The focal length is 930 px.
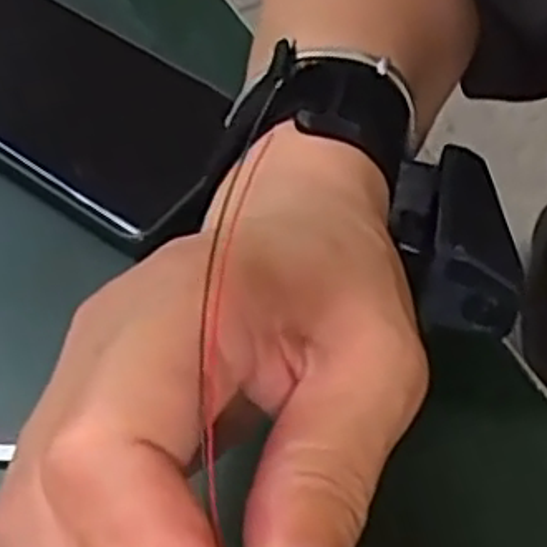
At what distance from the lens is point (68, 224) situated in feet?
1.070

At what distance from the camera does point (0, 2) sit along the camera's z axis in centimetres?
37.8

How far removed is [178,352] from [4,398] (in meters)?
0.154

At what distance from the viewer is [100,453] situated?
0.448 ft

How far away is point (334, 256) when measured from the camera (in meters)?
0.195

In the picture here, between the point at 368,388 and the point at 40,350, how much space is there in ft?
0.499

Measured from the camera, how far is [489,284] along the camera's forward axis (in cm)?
26.1

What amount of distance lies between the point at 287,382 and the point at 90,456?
5.4 cm

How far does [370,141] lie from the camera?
259 millimetres

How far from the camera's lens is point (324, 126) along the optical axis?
25.2cm

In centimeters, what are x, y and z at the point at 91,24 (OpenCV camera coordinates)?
(-7.4, -10.1, 37.8)

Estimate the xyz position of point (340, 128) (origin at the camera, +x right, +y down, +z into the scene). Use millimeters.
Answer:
(18, -39, 253)

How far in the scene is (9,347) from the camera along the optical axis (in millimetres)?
299

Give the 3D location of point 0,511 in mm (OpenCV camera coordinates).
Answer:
(-45, 39, 146)

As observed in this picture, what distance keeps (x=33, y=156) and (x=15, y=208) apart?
0.065ft

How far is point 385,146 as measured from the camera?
26.4cm

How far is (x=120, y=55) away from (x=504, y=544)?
22.9cm
